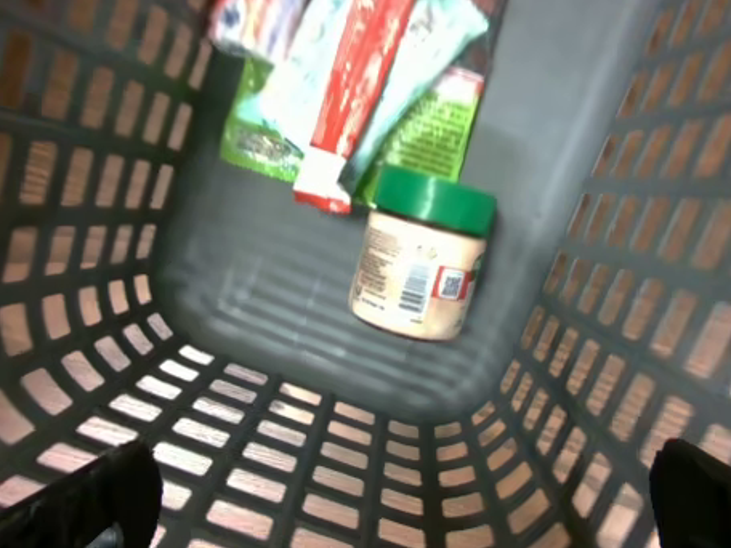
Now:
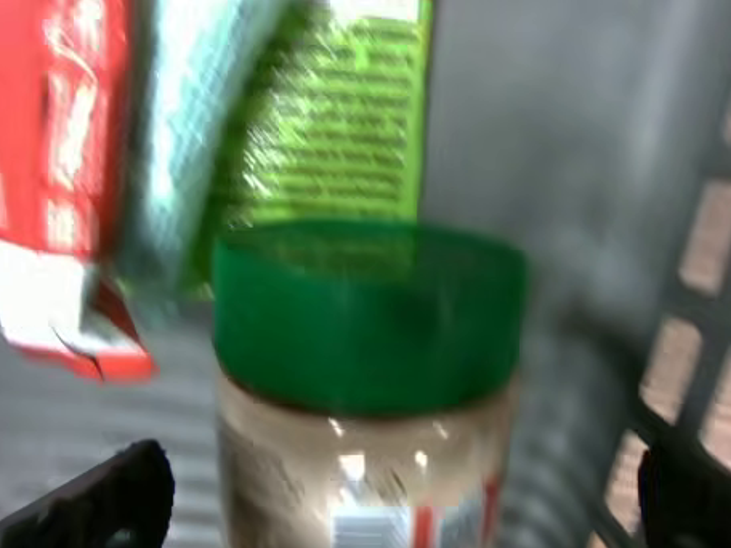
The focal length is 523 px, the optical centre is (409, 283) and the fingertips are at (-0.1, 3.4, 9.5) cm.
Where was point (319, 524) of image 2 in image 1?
[405, 264]
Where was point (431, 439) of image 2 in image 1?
[450, 240]
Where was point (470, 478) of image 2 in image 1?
[462, 262]
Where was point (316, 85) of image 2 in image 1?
[427, 121]
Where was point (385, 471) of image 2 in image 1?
[432, 248]
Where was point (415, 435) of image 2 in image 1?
[445, 236]
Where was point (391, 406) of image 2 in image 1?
[439, 223]
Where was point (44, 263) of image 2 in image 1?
[331, 157]
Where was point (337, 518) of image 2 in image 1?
[411, 263]
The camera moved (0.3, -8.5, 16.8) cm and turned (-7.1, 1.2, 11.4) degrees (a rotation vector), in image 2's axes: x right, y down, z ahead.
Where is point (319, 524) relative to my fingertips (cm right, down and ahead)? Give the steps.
Same point in image 1: (405, 264)
Lens distortion: small
With the camera's turn undone = (405, 264) rotated by (7.1, -1.2, -11.4) degrees = (384, 201)
Disparity in y = 201 - 524 = -323 px
Pixels from centre = 201 - 283 = -82 px
Depth = (focal length * move down - pixels from centre * move ahead) / disparity = (523 * (-8.5) - (-82) * 16.8) / (-323) = (-4445.5 - (-1377.6)) / (-323) = -3067.9 / (-323) = 9.5 cm
Right of the camera = (x - centre x) * depth / focal length = (319 - 409) * 9.5 / 523 = -1.6 cm
Down from the camera = (y - centre y) * depth / focal length = (524 - 283) * 9.5 / 523 = 4.4 cm
Offset = (right, down, depth) - fingertips = (-1.6, 4.4, 9.5) - (-0.1, 3.4, 9.5) = (-1.5, 1.0, 0.0) cm
Would the fingertips close on that exact spot? yes
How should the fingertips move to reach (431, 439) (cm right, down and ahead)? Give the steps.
Same point in image 1: (450, 240)
Lens distortion: small
With the camera's turn undone = (450, 240) rotated by (7.1, -1.2, -11.4) degrees = (424, 168)
Disparity in y = 168 - 439 = -271 px
Pixels from centre = 168 - 283 = -115 px
Depth = (focal length * move down - pixels from centre * move ahead) / disparity = (523 * (-8.5) - (-115) * 16.8) / (-271) = (-4445.5 - (-1932)) / (-271) = -2513.5 / (-271) = 9.3 cm
Right of the camera = (x - centre x) * depth / focal length = (431 - 409) * 9.3 / 523 = 0.4 cm
Down from the camera = (y - centre y) * depth / focal length = (439 - 283) * 9.3 / 523 = 2.8 cm
Offset = (right, down, depth) - fingertips = (0.4, 2.8, 9.3) - (-0.1, 3.4, 9.5) = (0.5, -0.6, -0.2) cm
Would the fingertips close on that exact spot? yes
